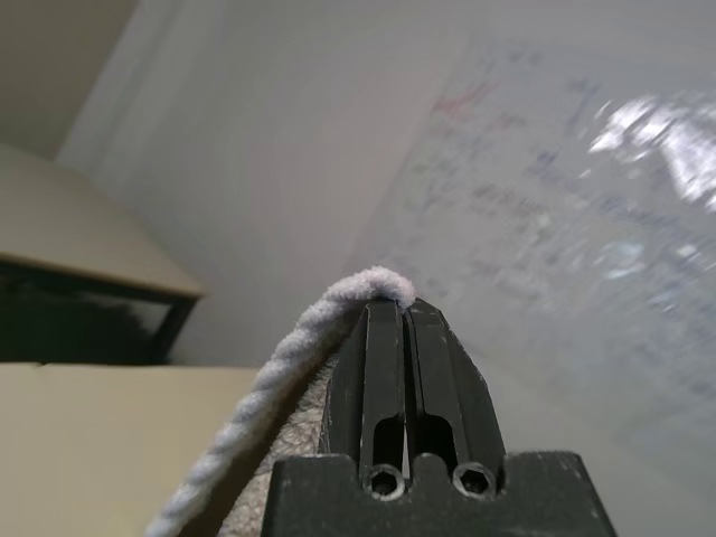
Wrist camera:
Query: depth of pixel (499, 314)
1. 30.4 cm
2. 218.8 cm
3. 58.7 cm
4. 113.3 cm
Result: 4
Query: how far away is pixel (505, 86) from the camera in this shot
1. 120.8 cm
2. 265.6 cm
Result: 1
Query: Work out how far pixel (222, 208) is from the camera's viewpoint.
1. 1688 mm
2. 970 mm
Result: 1
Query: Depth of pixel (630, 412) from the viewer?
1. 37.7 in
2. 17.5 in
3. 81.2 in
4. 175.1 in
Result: 1
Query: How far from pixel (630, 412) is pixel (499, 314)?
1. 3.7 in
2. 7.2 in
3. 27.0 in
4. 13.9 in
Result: 4
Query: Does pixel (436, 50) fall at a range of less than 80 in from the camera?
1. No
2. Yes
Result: 2
